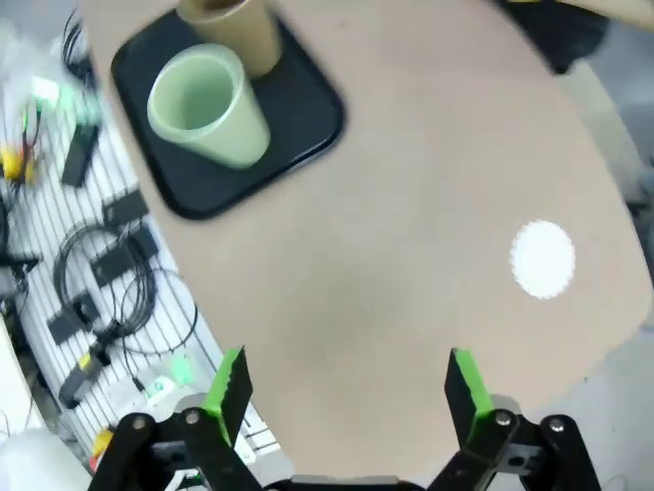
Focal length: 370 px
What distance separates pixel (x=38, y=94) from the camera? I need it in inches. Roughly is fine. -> It's roughly 22 in from the lens.
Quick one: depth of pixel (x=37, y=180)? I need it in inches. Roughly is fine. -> About 24 in from the camera.
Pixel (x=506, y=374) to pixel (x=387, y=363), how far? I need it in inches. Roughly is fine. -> They're about 6 in apart.
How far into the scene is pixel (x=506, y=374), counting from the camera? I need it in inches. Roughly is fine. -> Depth: 17 in.
